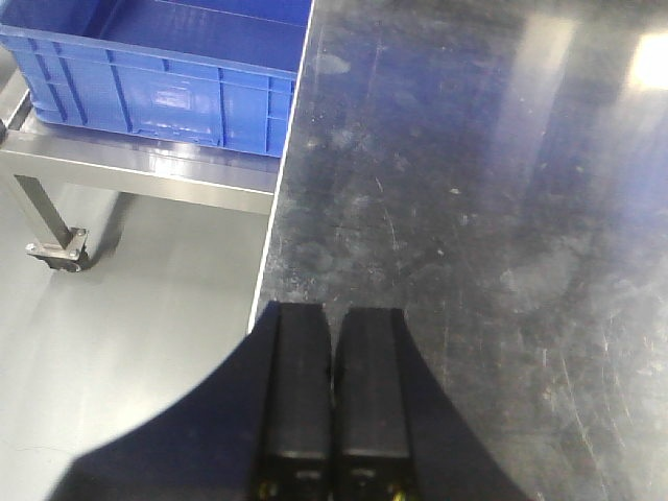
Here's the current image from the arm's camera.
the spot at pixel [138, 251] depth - 113 centimetres
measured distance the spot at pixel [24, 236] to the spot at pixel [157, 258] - 29 centimetres
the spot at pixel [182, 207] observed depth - 121 centimetres
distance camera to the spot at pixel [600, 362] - 23 centimetres
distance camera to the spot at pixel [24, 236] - 112 centimetres
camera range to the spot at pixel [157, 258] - 113 centimetres
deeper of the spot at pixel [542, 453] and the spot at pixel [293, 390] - The spot at pixel [542, 453]
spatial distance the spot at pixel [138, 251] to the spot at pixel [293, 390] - 112 centimetres
